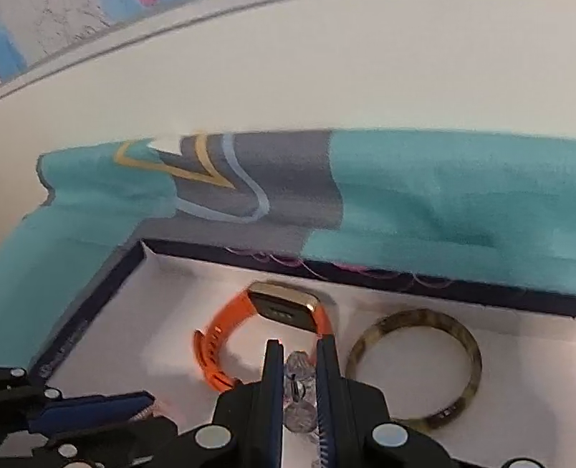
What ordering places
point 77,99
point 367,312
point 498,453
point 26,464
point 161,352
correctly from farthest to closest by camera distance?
point 77,99 > point 161,352 > point 367,312 > point 498,453 > point 26,464

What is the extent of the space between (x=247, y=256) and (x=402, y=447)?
18.2 cm

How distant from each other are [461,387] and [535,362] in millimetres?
36

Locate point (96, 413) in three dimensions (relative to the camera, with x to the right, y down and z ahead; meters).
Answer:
(-0.084, 0.077, 0.167)

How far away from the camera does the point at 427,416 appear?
0.162 meters

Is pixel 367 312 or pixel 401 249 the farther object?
pixel 401 249

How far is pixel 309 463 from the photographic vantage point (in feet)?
0.556

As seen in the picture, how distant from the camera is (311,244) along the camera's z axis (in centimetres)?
25.3

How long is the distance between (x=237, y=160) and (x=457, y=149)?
16.4 cm

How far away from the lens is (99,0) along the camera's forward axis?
1.015ft

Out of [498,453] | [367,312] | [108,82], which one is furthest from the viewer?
[108,82]

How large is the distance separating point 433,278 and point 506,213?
0.084 m

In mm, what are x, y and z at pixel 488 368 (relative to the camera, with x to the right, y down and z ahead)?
(89, 59, 174)

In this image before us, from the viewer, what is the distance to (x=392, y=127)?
0.268 meters

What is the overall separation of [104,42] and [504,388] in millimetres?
392

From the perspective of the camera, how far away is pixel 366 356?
0.201 m

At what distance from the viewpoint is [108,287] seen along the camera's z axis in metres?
0.274

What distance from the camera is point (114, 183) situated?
17.36 inches

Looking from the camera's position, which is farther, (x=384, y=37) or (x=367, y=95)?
(x=367, y=95)

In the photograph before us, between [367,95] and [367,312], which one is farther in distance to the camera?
[367,95]

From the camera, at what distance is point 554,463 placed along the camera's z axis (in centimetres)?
13.2

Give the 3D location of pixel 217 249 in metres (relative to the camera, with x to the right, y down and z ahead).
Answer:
(-0.042, 0.009, 0.258)

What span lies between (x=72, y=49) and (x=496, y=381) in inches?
17.24
